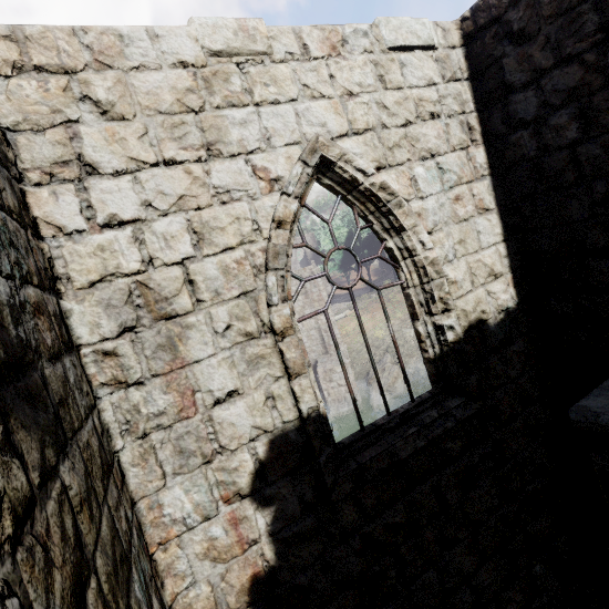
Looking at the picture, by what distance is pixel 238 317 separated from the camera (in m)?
3.12

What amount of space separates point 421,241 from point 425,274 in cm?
36

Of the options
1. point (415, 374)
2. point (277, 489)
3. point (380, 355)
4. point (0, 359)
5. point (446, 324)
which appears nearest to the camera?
point (0, 359)

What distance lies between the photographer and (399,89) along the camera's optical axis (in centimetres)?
404

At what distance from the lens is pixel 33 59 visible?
8.31ft

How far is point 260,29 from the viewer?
3312 millimetres

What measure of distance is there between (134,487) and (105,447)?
0.53 m

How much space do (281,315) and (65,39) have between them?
9.19 ft

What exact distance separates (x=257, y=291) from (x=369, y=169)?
178 cm

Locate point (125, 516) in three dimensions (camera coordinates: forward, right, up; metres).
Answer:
(2.28, -1.15, -1.36)

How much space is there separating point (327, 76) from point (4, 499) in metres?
4.10

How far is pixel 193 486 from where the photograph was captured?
9.49 feet

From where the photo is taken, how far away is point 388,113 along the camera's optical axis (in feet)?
13.0

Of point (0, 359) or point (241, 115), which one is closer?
point (0, 359)

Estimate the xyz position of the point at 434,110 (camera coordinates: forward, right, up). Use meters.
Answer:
(4.26, 1.56, 2.34)

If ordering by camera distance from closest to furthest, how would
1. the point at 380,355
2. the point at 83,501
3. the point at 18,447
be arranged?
the point at 18,447
the point at 83,501
the point at 380,355

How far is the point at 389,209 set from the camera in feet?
12.7

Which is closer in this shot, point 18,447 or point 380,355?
point 18,447

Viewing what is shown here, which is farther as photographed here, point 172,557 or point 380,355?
point 380,355

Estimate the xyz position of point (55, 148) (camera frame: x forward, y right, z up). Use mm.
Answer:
(2571, -1886, 1182)

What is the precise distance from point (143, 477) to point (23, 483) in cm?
189

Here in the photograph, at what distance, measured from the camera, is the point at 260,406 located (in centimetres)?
316

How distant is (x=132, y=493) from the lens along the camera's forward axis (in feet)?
8.71
